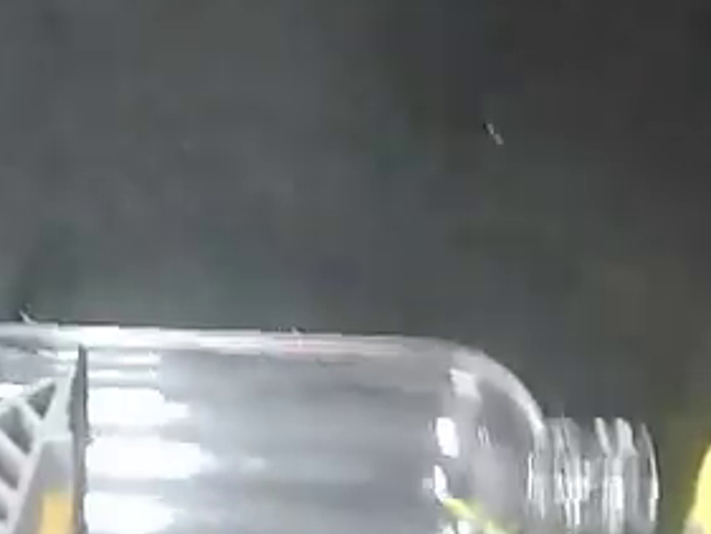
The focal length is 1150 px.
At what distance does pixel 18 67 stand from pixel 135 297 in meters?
0.045

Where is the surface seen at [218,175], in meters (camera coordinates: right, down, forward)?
(-0.023, -0.015, 0.191)

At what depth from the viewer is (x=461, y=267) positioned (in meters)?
0.192

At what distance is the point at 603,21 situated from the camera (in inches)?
7.07

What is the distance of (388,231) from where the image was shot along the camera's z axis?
0.627 ft

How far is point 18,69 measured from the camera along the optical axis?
7.47 inches

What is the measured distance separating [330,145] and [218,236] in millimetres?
25

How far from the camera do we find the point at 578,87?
182 mm

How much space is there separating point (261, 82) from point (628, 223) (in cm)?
6.2

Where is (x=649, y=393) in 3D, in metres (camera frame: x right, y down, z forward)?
(0.047, 0.020, 0.195)

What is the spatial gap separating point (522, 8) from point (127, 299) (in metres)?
0.082

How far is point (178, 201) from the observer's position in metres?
0.193

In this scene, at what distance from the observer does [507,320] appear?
0.194 meters

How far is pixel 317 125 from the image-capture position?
0.615 feet

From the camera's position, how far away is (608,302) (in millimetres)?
192

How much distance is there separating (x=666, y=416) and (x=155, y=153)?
9.4cm

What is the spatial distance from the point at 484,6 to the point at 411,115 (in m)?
0.020

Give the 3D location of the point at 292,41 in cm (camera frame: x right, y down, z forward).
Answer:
(-1.0, -3.6, 18.4)
